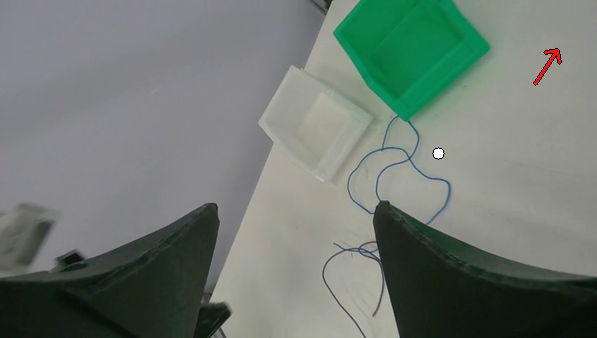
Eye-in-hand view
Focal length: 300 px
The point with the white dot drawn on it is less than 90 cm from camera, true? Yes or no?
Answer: yes
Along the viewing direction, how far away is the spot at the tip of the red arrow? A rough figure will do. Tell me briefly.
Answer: The depth of the spot at the tip of the red arrow is 30 cm.
